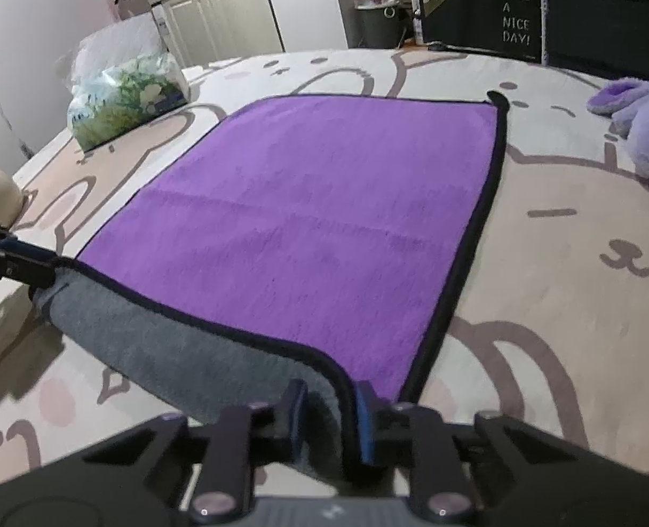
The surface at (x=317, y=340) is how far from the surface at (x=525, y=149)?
22.6 cm.
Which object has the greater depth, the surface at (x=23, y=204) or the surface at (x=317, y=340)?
The surface at (x=23, y=204).
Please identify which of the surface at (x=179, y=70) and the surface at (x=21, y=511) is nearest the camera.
The surface at (x=21, y=511).
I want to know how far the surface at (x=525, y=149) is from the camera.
28.0 cm.
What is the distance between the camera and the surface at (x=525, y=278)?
20.0 cm.
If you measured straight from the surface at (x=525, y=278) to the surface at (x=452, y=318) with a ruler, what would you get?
5.1 cm.
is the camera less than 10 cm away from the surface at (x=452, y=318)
No.
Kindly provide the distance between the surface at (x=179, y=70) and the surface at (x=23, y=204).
30.2 cm.
